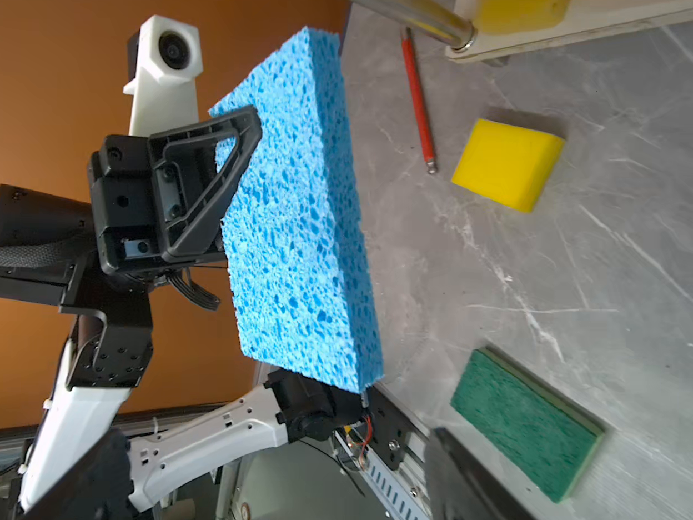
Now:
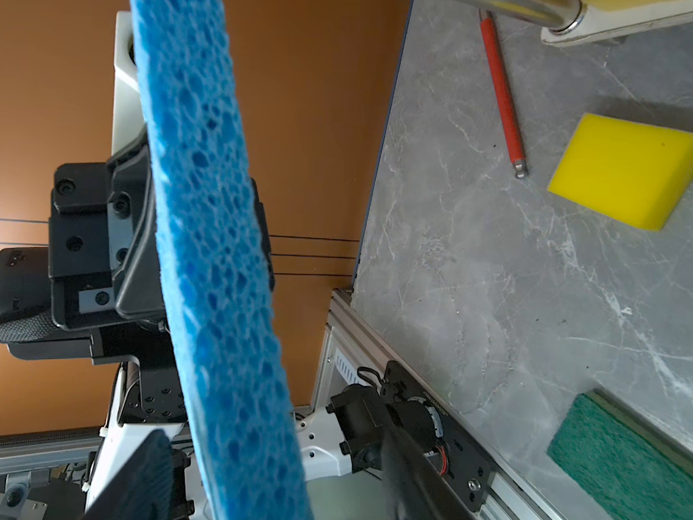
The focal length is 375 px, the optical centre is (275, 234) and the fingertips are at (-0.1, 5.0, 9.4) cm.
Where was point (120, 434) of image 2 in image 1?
[68, 399]
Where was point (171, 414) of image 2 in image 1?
[118, 377]
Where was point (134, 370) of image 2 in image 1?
[91, 331]
